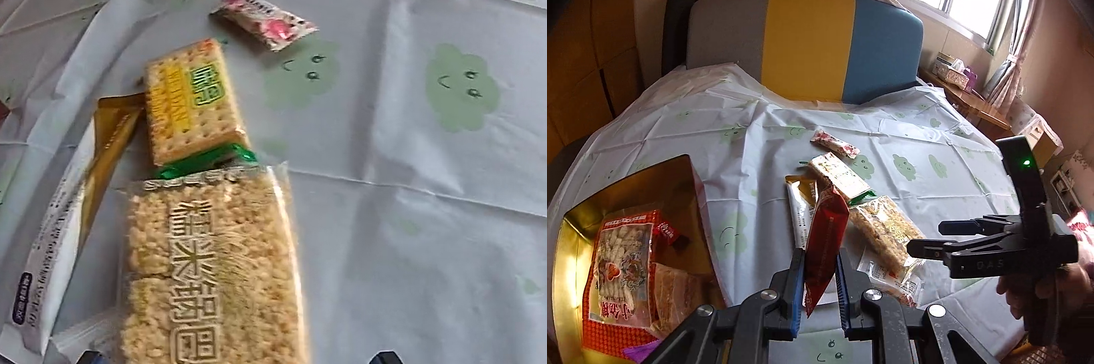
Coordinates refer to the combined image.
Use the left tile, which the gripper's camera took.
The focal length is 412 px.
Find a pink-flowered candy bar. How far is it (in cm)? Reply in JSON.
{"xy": [264, 17], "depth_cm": 23.2}
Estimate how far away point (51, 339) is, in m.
0.18
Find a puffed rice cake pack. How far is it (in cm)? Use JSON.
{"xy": [213, 284], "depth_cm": 16.0}
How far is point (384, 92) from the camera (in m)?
0.20
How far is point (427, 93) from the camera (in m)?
0.19
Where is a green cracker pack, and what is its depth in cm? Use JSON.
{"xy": [190, 104], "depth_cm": 21.1}
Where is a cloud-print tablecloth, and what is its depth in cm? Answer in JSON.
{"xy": [515, 211], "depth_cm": 15.7}
